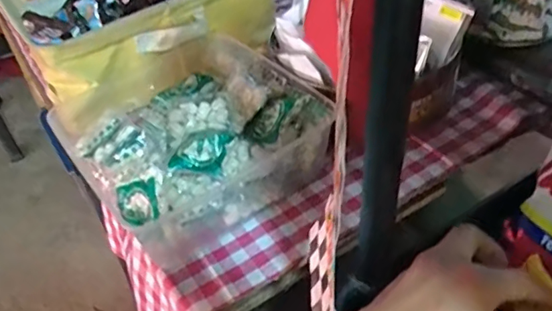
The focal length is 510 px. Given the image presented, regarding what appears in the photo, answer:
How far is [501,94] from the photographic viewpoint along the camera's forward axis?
0.504 metres

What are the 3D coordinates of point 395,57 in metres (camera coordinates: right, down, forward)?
(0.048, -0.040, 0.204)

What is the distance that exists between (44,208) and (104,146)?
1221 mm

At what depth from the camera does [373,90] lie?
21.8 centimetres

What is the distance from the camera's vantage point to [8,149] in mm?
1822

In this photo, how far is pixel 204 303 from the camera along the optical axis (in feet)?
1.234

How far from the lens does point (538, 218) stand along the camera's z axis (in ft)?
1.042

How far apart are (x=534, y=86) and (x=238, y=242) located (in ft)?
1.083

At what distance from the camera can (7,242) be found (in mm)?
1454

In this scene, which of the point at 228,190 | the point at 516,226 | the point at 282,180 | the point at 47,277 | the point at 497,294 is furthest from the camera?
the point at 47,277

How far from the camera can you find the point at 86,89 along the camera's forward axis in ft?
1.684

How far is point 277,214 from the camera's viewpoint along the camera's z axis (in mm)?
434

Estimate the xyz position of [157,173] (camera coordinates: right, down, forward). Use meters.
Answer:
(-0.089, 0.014, 0.383)

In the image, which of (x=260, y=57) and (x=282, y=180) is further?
(x=260, y=57)

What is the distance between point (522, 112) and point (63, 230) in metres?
1.364

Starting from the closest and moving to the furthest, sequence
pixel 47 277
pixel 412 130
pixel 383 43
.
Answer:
pixel 383 43
pixel 412 130
pixel 47 277

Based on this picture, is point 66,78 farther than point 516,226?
Yes

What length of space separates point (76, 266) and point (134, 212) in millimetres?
1021

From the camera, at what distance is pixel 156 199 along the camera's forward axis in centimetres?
37.7

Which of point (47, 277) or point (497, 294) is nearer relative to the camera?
point (497, 294)

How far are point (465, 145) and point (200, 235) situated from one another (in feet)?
0.825

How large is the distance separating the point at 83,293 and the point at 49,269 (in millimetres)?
121

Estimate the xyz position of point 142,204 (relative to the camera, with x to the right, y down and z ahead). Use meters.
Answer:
(-0.102, 0.038, 0.389)
